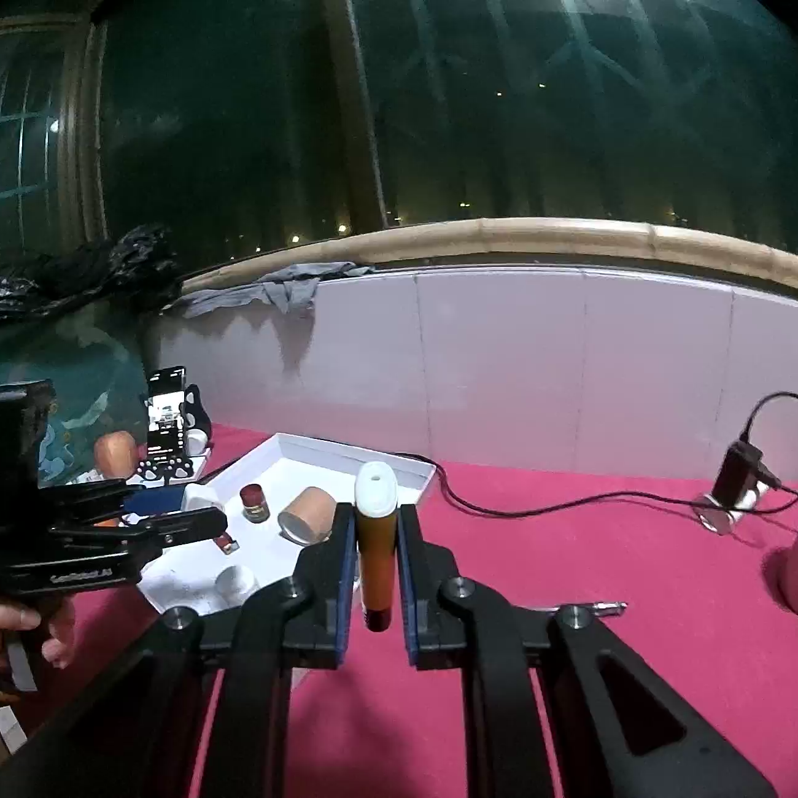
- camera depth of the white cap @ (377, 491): 11 centimetres
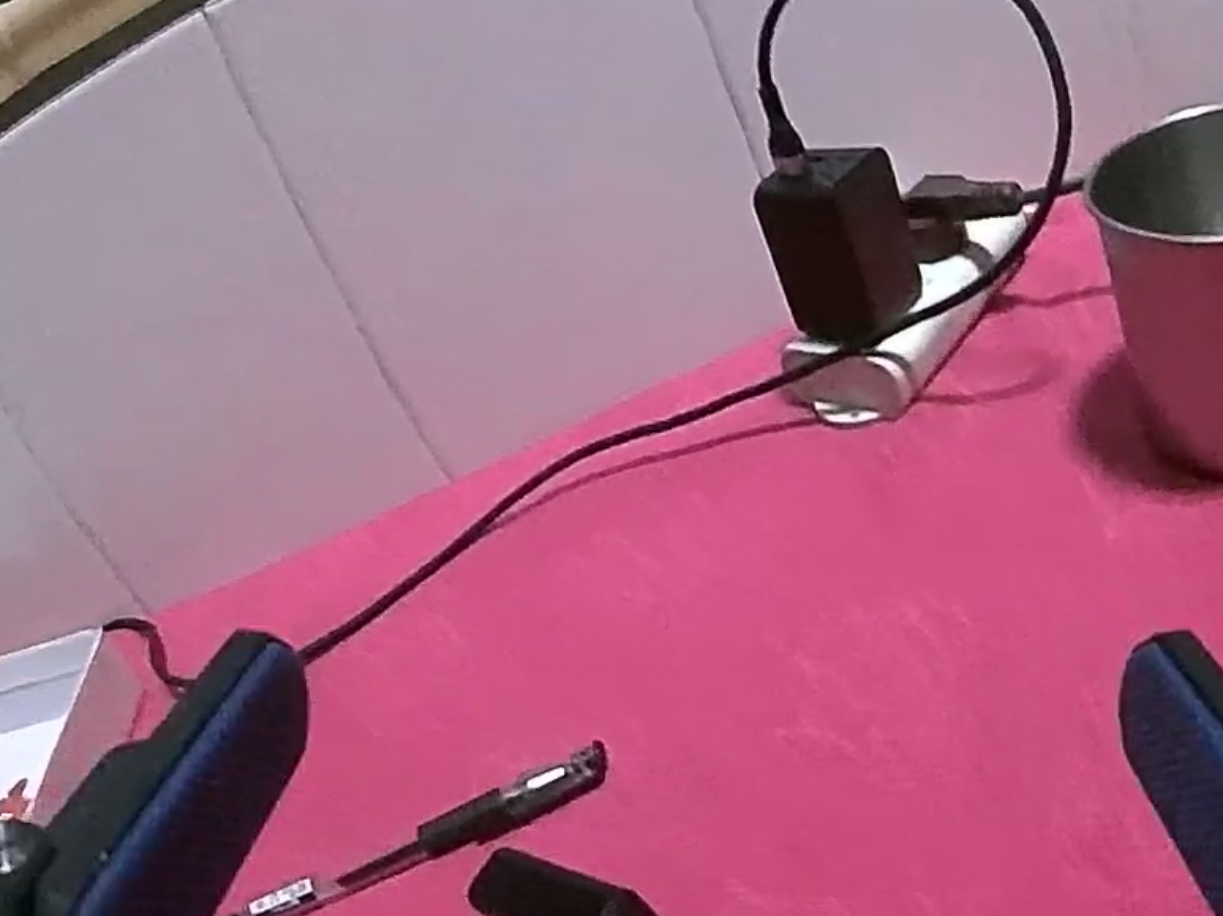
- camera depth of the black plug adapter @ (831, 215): 34 centimetres
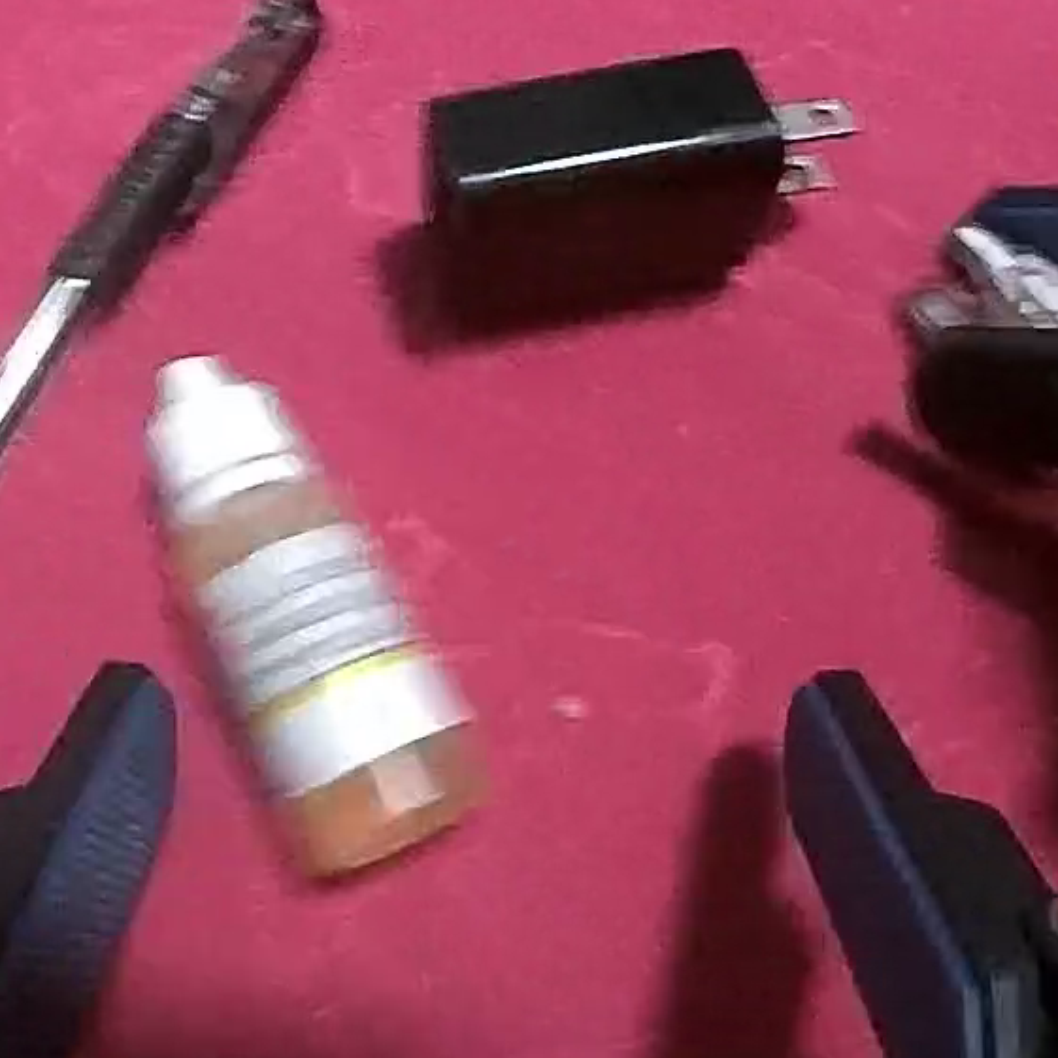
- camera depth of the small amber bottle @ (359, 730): 11 centimetres
